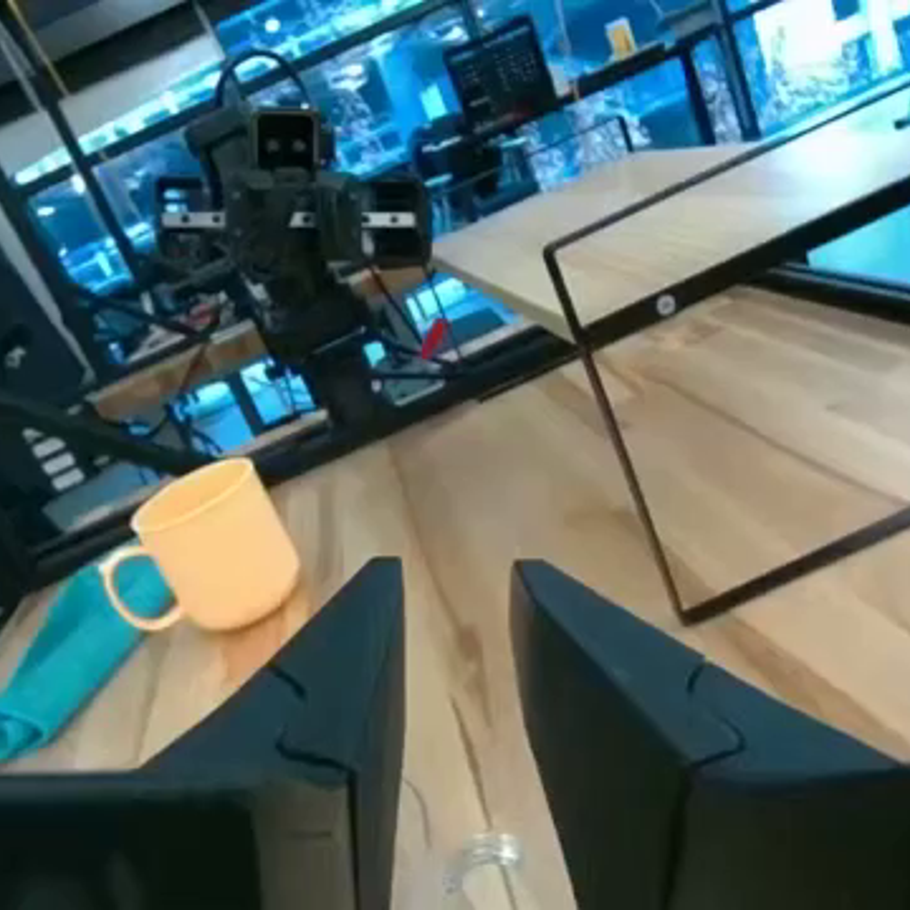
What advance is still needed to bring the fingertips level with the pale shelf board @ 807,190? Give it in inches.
11.0 in.

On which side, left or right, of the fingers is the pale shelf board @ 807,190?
Right.

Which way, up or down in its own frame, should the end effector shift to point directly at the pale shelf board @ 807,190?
Up.

